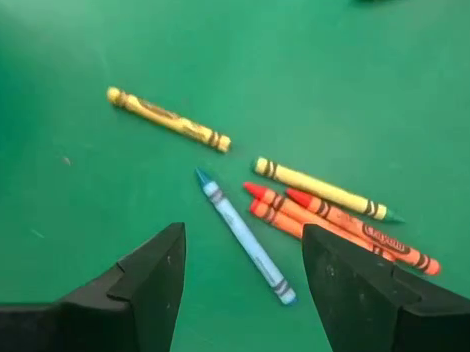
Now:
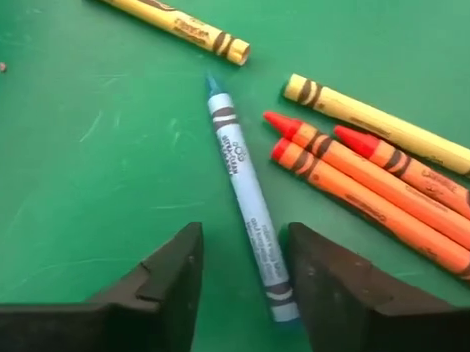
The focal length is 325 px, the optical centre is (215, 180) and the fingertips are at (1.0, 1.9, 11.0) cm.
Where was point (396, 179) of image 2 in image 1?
[323, 220]
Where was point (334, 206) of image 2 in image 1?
[290, 240]
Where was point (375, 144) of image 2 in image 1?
[310, 199]
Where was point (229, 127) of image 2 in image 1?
[222, 203]
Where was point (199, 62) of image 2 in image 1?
[199, 150]
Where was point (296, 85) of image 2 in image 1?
[262, 165]
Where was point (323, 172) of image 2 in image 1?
[281, 219]
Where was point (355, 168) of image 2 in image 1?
[299, 215]
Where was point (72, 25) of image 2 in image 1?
[112, 129]
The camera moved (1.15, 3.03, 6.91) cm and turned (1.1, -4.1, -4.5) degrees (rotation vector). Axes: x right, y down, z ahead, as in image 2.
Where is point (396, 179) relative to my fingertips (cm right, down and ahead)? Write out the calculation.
In image 1: (323, 220)
Lens distortion: small
With the camera's turn undone = (323, 220) rotated by (-1.1, 4.1, 4.5) degrees = (346, 237)
Disparity in y = 237 - 179 = 58 px
Pixels from centre = 237 - 180 = 57 px
Depth = (focal length · move down - pixels from centre · move ahead) / disparity = (325 · 3.03 - 57 · 6.91) / 58 = (984.75 - 393.87) / 58 = 590.88 / 58 = 10.2 cm
Right of the camera = (x - centre x) · depth / focal length = (396 - 215) · 10.2 / 325 = 5.7 cm
Down from the camera = (y - centre y) · depth / focal length = (179 - 180) · 10.2 / 325 = 0.0 cm
Offset = (right, down, depth) - fingertips = (5.7, 0.0, 10.2) - (1.0, 1.9, 11.0) = (4.7, -1.9, -0.8) cm
Between the fingers? no
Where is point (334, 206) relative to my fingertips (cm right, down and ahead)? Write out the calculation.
In image 1: (290, 240)
Lens distortion: small
With the camera's turn undone = (290, 240) rotated by (-1.1, 4.1, 4.5) degrees = (310, 254)
Disparity in y = 254 - 206 = 48 px
Pixels from centre = 254 - 180 = 74 px
Depth = (focal length · move down - pixels from centre · move ahead) / disparity = (325 · 3.03 - 74 · 6.91) / 48 = (984.75 - 511.34) / 48 = 473.41 / 48 = 9.9 cm
Right of the camera = (x - centre x) · depth / focal length = (334 - 215) · 9.9 / 325 = 3.6 cm
Down from the camera = (y - centre y) · depth / focal length = (206 - 180) · 9.9 / 325 = 0.8 cm
Offset = (right, down, depth) - fingertips = (3.6, 0.8, 9.9) - (1.0, 1.9, 11.0) = (2.6, -1.1, -1.1) cm
Between the fingers? maybe
